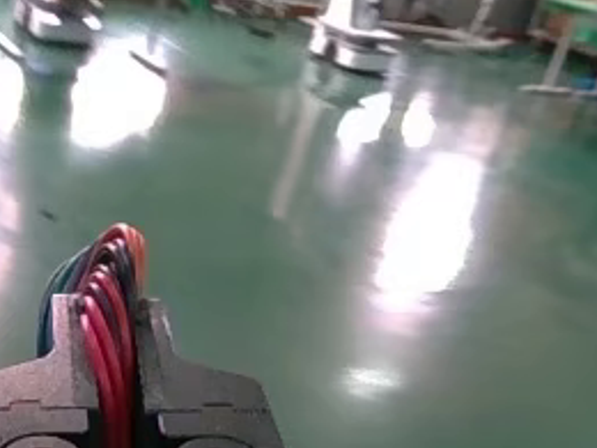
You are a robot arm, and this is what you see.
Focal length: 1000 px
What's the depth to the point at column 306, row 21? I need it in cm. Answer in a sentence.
The distance between the lens and the point at column 306, row 21 is 796 centimeters.
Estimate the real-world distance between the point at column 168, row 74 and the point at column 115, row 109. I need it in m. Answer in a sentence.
As the crow flies, the point at column 168, row 74 to the point at column 115, row 109 is 0.89 meters.
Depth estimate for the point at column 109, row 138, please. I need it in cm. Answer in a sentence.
The depth of the point at column 109, row 138 is 449 centimeters.
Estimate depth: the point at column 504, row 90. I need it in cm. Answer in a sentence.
The distance between the lens and the point at column 504, row 90 is 746 centimeters.
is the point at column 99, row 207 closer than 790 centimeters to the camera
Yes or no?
Yes
